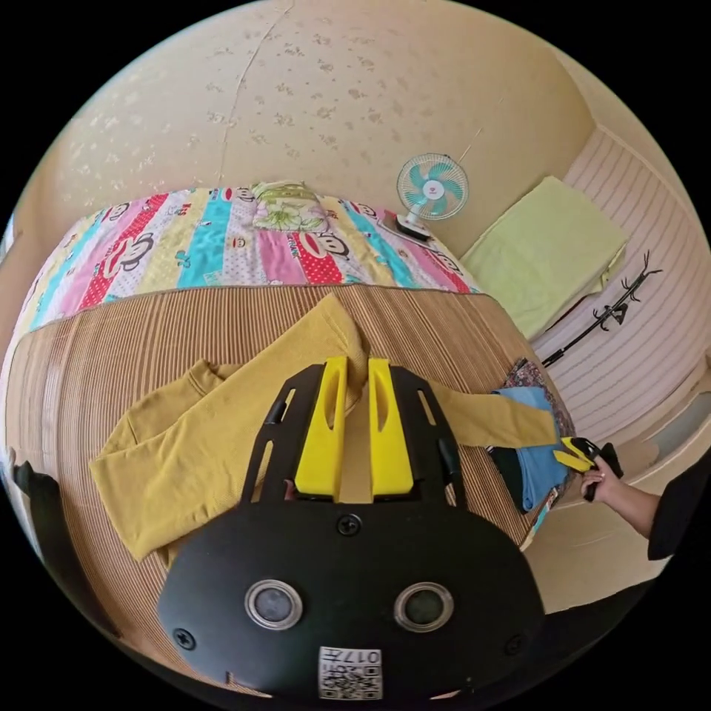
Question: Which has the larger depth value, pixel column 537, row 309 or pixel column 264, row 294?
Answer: pixel column 537, row 309

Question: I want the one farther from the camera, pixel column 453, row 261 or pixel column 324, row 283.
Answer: pixel column 453, row 261

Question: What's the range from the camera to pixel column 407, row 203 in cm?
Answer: 99.5

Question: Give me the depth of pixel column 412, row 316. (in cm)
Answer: 63.0

